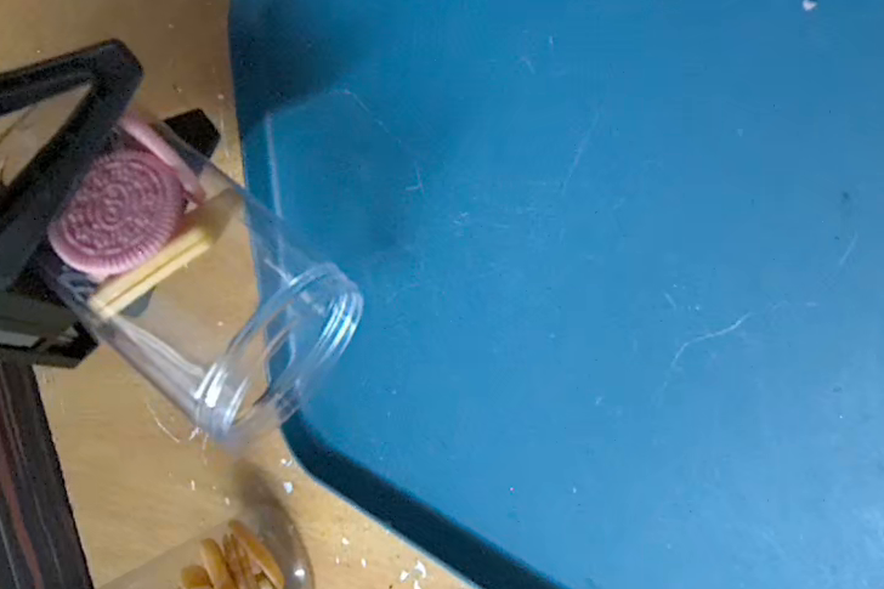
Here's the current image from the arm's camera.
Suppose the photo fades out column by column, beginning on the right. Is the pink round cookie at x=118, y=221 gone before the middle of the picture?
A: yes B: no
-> B
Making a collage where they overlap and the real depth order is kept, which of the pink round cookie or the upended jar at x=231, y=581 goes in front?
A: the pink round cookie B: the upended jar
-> A
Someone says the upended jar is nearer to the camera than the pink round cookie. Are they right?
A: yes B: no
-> B
